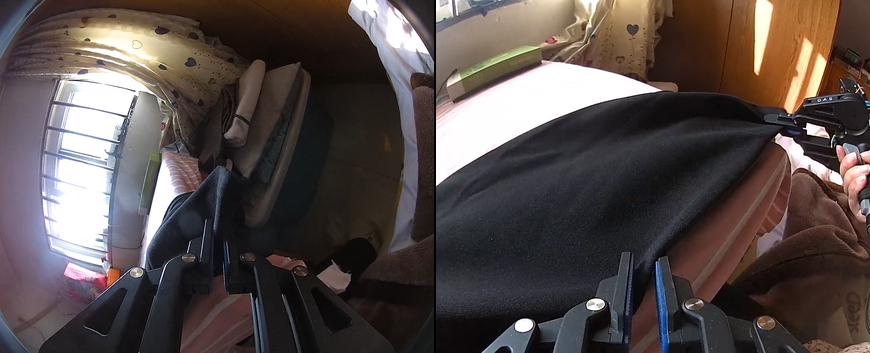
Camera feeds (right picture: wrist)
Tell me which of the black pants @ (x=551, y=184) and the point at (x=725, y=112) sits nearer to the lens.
black pants @ (x=551, y=184)

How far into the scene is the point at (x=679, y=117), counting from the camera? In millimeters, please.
260

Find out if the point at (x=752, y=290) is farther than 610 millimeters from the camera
no

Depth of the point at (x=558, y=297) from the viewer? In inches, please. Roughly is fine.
4

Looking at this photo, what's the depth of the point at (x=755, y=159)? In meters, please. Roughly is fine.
0.22

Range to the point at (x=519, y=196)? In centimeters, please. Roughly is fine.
16

